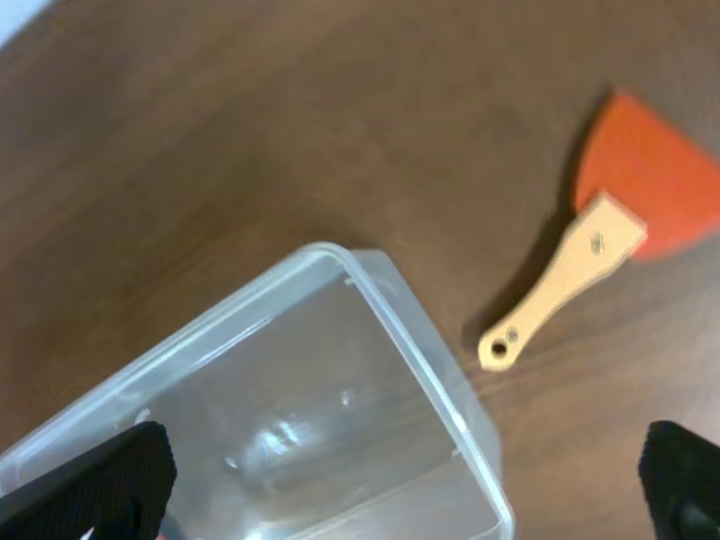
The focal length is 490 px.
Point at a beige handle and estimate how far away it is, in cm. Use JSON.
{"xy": [605, 234], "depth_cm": 29.3}
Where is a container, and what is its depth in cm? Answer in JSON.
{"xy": [305, 390], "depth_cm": 37.2}
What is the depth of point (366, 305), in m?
0.351
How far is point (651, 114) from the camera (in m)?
0.288
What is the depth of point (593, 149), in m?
0.297
